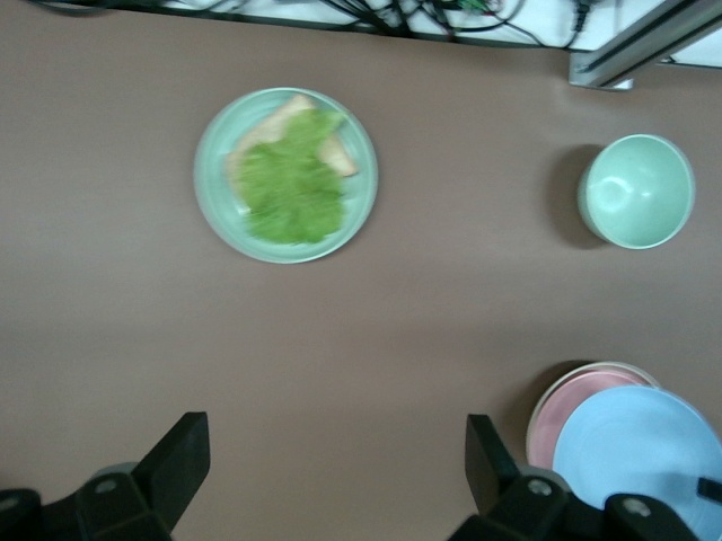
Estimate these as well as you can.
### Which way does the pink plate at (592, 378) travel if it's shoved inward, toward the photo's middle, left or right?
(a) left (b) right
a

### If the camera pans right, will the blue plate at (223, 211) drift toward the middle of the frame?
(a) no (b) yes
a

